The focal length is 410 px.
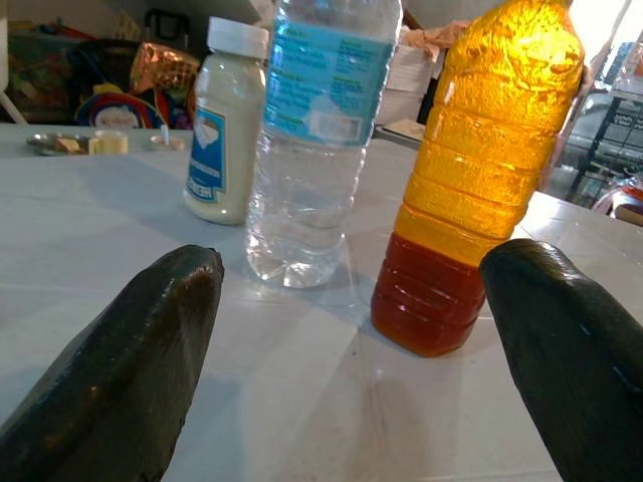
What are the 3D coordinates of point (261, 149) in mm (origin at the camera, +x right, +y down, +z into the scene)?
(-32, -47, 223)

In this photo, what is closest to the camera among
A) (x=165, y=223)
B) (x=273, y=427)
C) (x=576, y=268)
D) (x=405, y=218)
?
(x=576, y=268)

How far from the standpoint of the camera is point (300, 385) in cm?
18.1

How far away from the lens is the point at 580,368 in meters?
0.07

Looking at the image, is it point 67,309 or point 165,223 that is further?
point 165,223

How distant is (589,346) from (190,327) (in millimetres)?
68

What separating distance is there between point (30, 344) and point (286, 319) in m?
0.12

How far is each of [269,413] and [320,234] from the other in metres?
0.10

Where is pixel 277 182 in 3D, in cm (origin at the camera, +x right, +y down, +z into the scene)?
(-2.4, -3.0, 22.6)

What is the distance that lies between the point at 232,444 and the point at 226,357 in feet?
0.14

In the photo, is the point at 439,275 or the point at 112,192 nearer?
the point at 439,275

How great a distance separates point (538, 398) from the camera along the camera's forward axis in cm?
7.9

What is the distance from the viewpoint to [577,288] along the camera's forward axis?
0.07 metres

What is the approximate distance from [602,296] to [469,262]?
0.407ft

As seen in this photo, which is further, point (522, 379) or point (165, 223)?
point (165, 223)

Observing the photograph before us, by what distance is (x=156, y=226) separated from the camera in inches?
11.16

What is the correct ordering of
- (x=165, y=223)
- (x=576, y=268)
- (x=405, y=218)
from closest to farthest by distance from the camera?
(x=576, y=268)
(x=405, y=218)
(x=165, y=223)

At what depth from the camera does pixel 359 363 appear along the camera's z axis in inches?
8.01

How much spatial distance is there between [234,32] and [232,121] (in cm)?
5.4

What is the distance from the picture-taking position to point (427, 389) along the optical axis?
0.20 meters

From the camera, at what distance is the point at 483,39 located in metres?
0.17

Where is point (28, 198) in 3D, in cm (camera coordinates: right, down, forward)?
(-20.2, -2.6, 28.1)

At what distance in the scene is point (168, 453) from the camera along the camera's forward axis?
73 millimetres
